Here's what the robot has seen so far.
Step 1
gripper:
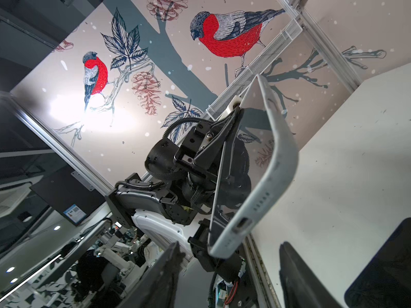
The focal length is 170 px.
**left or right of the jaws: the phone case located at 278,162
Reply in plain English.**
From the hand's current position, the phone case located at 278,162 is to the right.

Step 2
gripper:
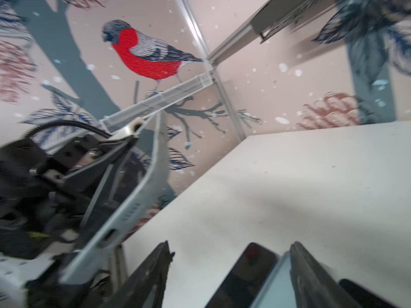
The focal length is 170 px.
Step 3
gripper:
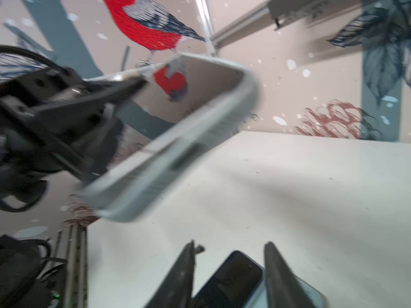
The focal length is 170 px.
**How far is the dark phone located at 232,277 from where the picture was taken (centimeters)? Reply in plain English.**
From the viewpoint of this photo, the dark phone located at 232,277 is 27.0 centimetres away.

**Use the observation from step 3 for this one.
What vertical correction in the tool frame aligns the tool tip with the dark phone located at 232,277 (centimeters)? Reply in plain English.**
Aligning the fingers with the dark phone located at 232,277, as seen in the wrist camera, takes a vertical move of 19.9 centimetres down.

